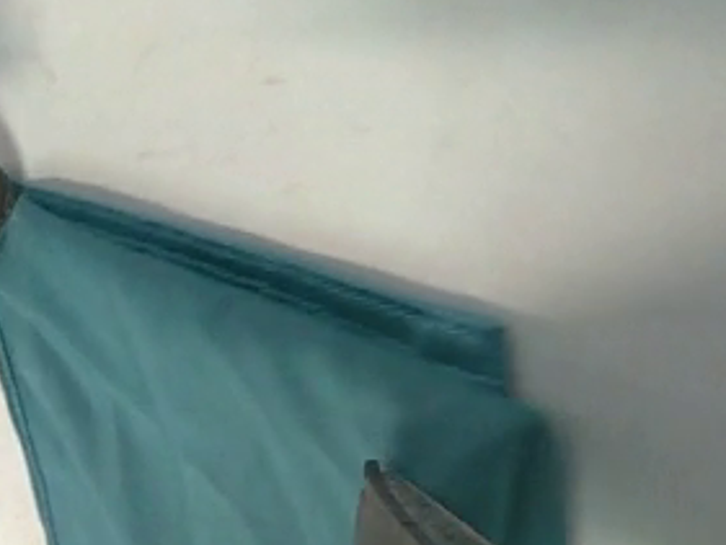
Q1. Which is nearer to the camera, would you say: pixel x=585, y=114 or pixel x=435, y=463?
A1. Pixel x=585, y=114

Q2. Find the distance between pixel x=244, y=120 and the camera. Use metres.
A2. Approx. 0.185 m

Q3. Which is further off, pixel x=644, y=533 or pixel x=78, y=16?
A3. Pixel x=78, y=16

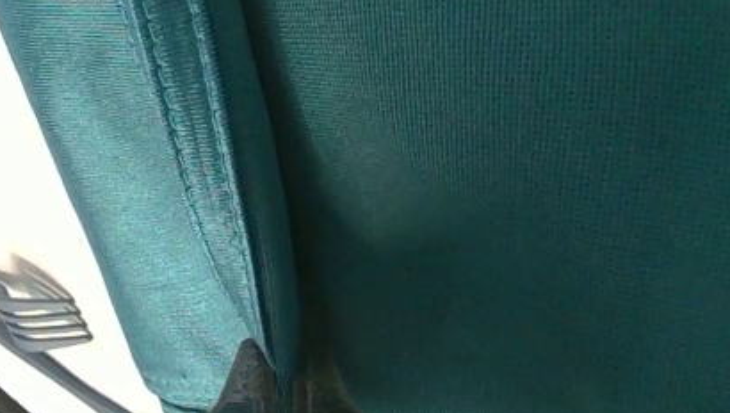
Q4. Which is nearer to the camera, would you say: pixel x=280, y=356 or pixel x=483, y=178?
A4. Pixel x=483, y=178

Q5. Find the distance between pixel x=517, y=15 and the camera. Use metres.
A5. Approx. 0.084 m

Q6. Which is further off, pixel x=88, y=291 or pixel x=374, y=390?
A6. Pixel x=88, y=291

